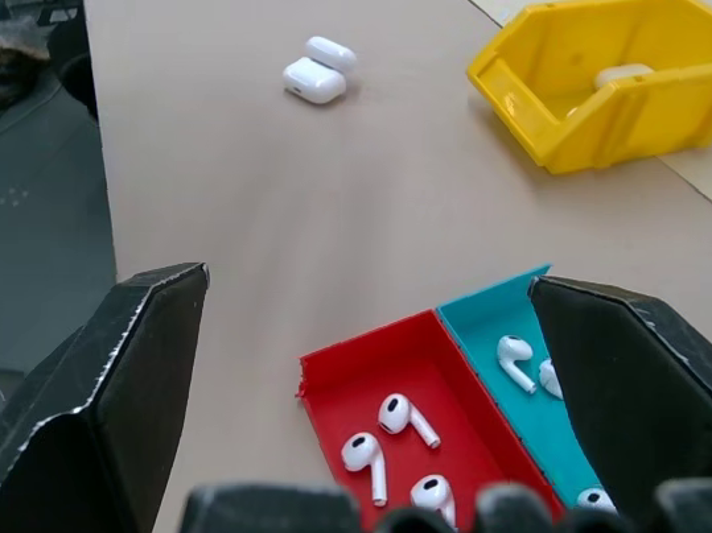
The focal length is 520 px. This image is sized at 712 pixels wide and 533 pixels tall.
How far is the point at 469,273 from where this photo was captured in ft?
1.026

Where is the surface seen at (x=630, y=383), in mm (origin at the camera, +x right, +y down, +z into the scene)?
(38, 16, 74)

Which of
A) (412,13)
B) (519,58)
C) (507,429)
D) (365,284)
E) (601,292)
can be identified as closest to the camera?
(601,292)

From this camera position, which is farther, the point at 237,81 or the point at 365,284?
the point at 237,81

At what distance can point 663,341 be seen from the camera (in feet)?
0.227

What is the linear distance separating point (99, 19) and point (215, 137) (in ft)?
0.810

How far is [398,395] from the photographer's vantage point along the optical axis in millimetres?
251

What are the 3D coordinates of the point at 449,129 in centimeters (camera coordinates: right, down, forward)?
(7.1, -10.4, 39.9)

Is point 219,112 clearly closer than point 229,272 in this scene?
No

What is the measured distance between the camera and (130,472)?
6.2 cm

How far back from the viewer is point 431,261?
318 millimetres

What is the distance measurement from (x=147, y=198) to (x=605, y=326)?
1.058 feet

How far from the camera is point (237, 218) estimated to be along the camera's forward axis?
0.336 metres

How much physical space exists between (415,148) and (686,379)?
336 millimetres

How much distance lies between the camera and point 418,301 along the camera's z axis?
30.0 centimetres

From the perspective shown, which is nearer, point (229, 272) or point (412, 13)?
point (229, 272)

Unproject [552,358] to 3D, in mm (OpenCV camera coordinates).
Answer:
(36, 17, 97)

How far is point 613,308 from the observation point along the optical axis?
78mm

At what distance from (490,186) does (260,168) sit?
0.160 meters

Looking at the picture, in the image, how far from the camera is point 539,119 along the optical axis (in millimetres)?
351

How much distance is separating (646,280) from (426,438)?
16.8cm

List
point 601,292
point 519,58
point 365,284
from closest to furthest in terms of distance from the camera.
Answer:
point 601,292
point 365,284
point 519,58

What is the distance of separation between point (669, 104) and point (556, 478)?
0.251m
